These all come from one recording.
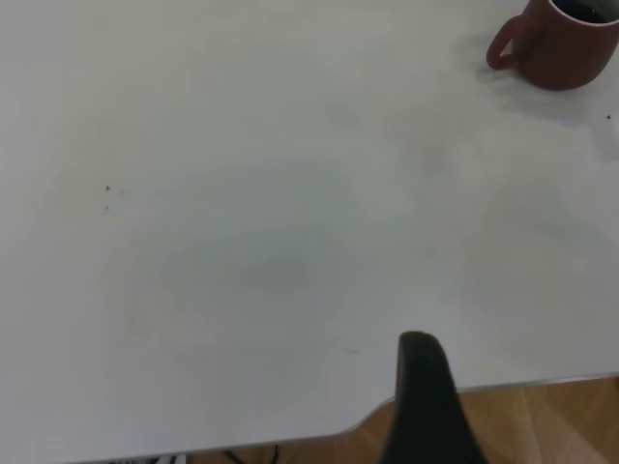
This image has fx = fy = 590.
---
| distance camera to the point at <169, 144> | 55.8cm. |
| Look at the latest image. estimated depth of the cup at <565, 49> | 53.1cm. |
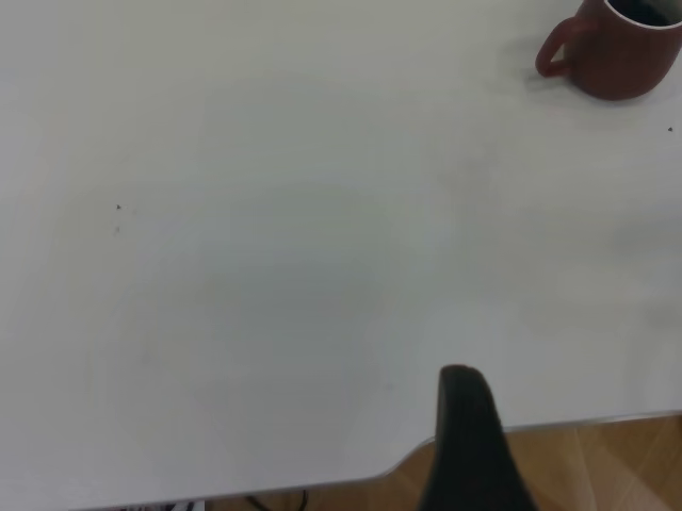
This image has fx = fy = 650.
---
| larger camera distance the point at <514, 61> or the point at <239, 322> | The point at <514, 61>. |
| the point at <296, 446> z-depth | 45.3cm. |
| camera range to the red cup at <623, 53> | 53.0cm. |
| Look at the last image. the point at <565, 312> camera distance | 49.9cm. |
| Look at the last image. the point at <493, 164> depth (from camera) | 55.9cm. |
